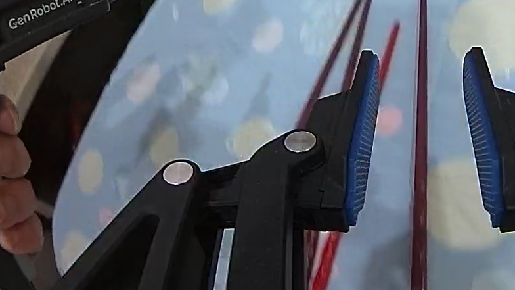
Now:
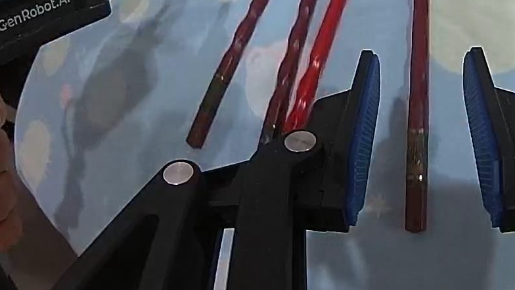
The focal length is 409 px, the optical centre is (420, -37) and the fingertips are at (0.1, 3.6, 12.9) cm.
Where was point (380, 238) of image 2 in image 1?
out of view
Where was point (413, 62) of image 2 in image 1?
[414, 211]
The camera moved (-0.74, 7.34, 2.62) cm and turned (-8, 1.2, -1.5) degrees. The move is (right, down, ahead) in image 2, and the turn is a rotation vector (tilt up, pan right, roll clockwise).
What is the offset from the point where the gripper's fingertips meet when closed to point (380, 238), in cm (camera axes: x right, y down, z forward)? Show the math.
In image 1: out of view, so can't triangulate
Estimated depth ≈ 12.6 cm
Right of the camera ≈ -1.5 cm
Down from the camera ≈ 10.2 cm
From the fingertips = (right, down, depth) − fingertips = (-1.5, 10.2, 12.6) − (0.1, 3.6, 12.9) = (-1.6, 6.6, -0.3) cm
Between the fingers? no
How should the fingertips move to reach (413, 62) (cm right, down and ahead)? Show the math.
In image 1: (414, 211)
Lens distortion: too large to triangulate
Estimated depth ≈ 16.6 cm
Right of the camera = (x − centre x) × depth / focal length = (413 − 420) × 16.6 / 409 = -0.3 cm
Down from the camera = (y − centre y) × depth / focal length = (62 − (-37)) × 16.6 / 409 = 4.0 cm
From the fingertips = (right, down, depth) − fingertips = (-0.3, 4.0, 16.6) − (0.1, 3.6, 12.9) = (-0.4, 0.4, 3.7) cm
Between the fingers? no
